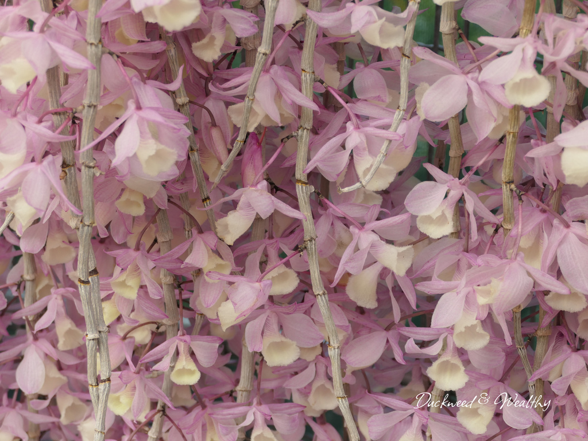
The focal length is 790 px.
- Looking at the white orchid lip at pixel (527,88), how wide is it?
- about 0.024 m
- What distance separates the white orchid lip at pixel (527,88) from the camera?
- about 0.406 m
